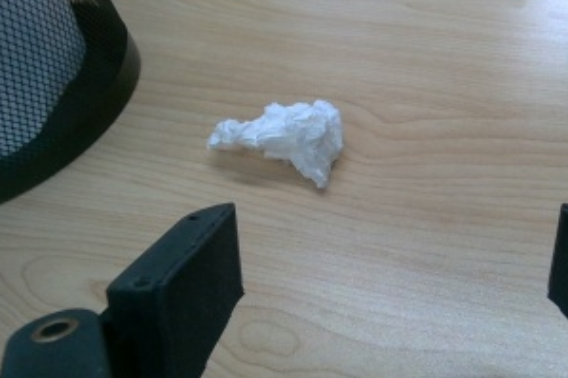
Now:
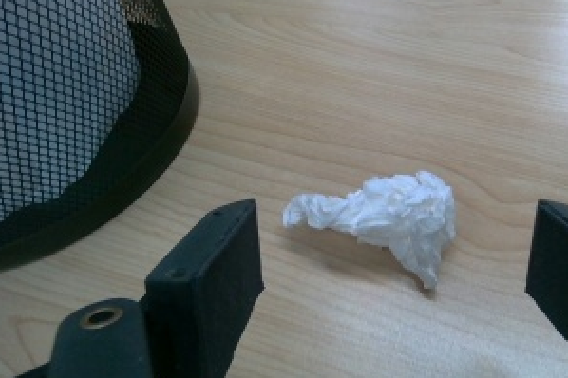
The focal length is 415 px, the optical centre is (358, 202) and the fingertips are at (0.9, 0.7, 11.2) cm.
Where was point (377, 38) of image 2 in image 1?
[296, 5]
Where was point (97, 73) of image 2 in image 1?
[41, 48]
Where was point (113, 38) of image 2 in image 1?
[55, 15]
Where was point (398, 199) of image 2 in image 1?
[290, 117]
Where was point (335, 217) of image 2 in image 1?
[240, 133]
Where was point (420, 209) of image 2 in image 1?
[307, 123]
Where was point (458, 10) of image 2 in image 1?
out of view
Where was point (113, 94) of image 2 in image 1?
[57, 66]
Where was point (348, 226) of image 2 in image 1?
[251, 140]
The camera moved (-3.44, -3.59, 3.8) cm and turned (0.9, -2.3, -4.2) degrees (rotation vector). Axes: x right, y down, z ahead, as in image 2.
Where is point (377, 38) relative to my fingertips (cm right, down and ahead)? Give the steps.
Match in image 1: (296, 5)
Lens distortion: small
Without the rotation = (296, 5) rotated by (-0.9, 2.3, 4.2) degrees = (327, 10)
Parallax in x = 327 − 377 = -50 px
Pixels from centre = 327 − 358 = -31 px
Depth = (focal length × move right − pixels from centre × move ahead) ÷ parallax = (415 × (-3.44) − (-31) × 3.8) ÷ (-50) = (-1427.6 − (-117.8)) ÷ (-50) = -1309.8 ÷ (-50) = 26.2 cm
Right of the camera = (x − centre x) × depth ÷ focal length = (377 − 358) × 26.2 ÷ 415 = 1.2 cm
Down from the camera = (y − centre y) × depth ÷ focal length = (38 − 202) × 26.2 ÷ 415 = -10.4 cm
Offset = (right, down, depth) − fingertips = (1.2, -10.4, 26.2) − (0.9, 0.7, 11.2) = (0.3, -11.1, 15.0) cm
Between the fingers? no
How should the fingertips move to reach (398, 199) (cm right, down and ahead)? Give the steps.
Match in image 1: (290, 117)
Lens distortion: small
Without the rotation = (290, 117) rotated by (-0.9, 2.3, 4.2) degrees = (313, 120)
Parallax in x = 313 − 398 = -85 px
Pixels from centre = 313 − 358 = -45 px
Depth = (focal length × move right − pixels from centre × move ahead) ÷ parallax = (415 × (-3.44) − (-45) × 3.8) ÷ (-85) = (-1427.6 − (-171)) ÷ (-85) = -1256.6 ÷ (-85) = 14.8 cm
Right of the camera = (x − centre x) × depth ÷ focal length = (398 − 358) × 14.8 ÷ 415 = 1.4 cm
Down from the camera = (y − centre y) × depth ÷ focal length = (199 − 202) × 14.8 ÷ 415 = -0.1 cm
Offset = (right, down, depth) − fingertips = (1.4, -0.1, 14.8) − (0.9, 0.7, 11.2) = (0.5, -0.8, 3.6) cm
Between the fingers? no
